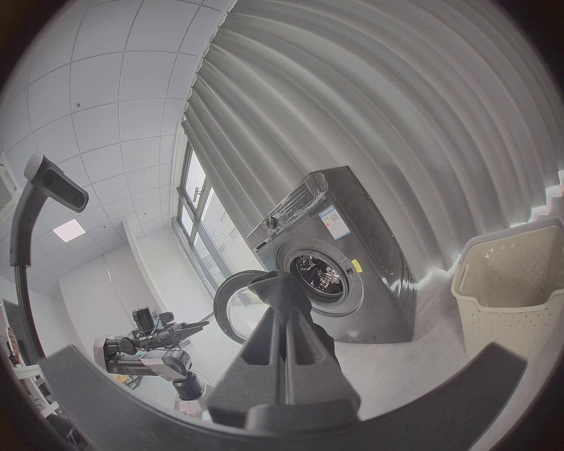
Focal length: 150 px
the spot at (347, 227) distance to camera - 46.9 cm
camera range to the spot at (158, 143) - 172.6 cm
sensor-to-spot at (153, 239) distance - 336.4 cm
the spot at (361, 112)-the spot at (280, 165) closer to camera - The spot at (361, 112)
the spot at (345, 156) camera depth - 74.3 cm
the spot at (333, 197) depth from viewpoint - 48.7 cm
est. distance the spot at (333, 197) to the spot at (345, 156) - 41.5 cm
